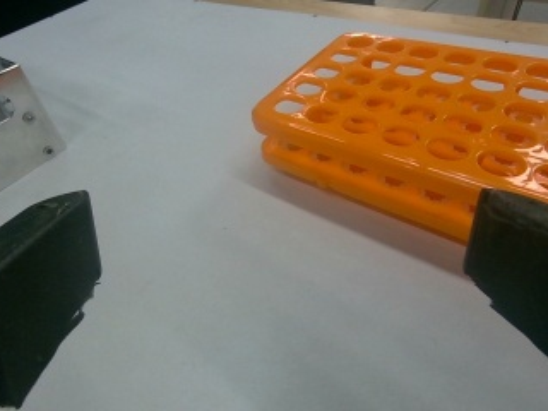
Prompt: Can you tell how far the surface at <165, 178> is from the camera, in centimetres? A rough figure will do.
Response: Estimated at 26 cm.

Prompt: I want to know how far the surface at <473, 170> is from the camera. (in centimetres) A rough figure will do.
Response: Estimated at 17 cm.

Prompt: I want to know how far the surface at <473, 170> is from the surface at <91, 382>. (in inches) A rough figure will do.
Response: Roughly 8 in.

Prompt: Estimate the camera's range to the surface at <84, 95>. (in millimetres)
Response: That's 362 mm.

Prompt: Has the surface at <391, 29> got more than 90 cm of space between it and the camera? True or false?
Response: False

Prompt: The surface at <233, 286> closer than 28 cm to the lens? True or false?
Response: True

